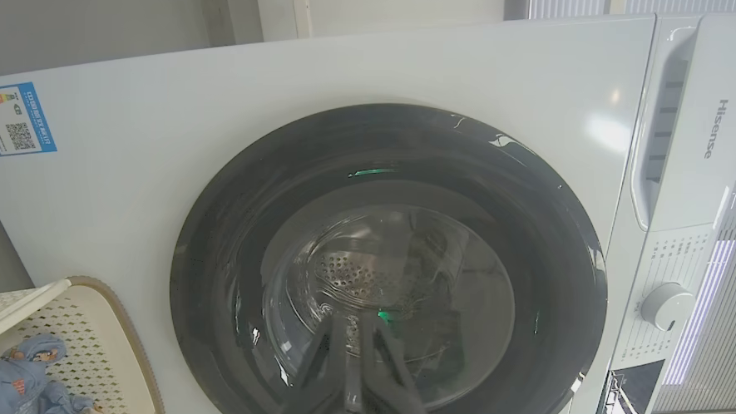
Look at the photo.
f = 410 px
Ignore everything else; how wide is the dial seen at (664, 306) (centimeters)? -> Approx. 5.2 cm.
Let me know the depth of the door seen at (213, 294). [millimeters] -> Approx. 435 mm.
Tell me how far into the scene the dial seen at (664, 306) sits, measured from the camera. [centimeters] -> Approx. 43.0 cm.
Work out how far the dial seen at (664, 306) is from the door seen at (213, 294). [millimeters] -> Approx. 482 mm.
